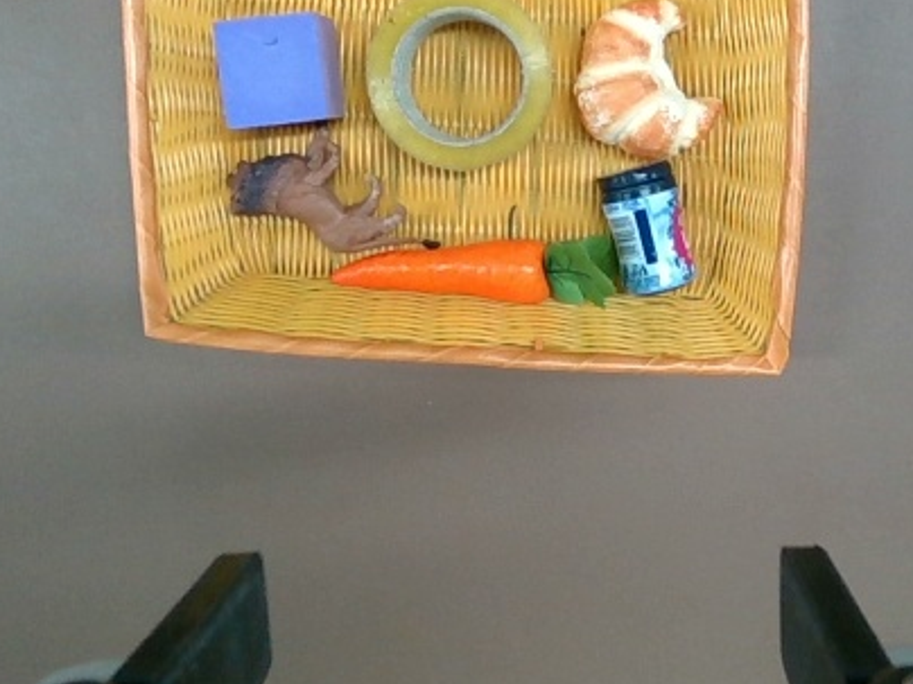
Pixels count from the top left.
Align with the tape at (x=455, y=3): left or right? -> The tape at (x=455, y=3)? left.
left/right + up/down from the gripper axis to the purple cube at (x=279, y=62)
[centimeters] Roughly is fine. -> Move 16 cm to the left and 13 cm up.
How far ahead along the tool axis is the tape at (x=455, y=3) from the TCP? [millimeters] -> 374 mm.
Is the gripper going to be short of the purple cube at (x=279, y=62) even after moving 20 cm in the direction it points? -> yes
